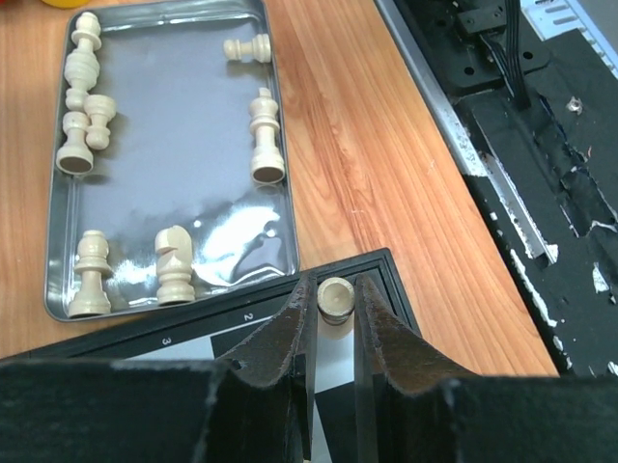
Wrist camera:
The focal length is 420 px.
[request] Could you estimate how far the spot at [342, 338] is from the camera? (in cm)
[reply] 17.8 cm
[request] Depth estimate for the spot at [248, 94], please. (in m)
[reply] 0.252 m
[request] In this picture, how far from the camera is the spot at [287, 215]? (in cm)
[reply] 22.1 cm
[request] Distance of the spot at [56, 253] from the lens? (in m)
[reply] 0.215 m
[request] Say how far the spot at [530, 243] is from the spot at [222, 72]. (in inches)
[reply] 8.0 in
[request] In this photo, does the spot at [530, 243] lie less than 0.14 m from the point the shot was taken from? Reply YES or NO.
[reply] NO
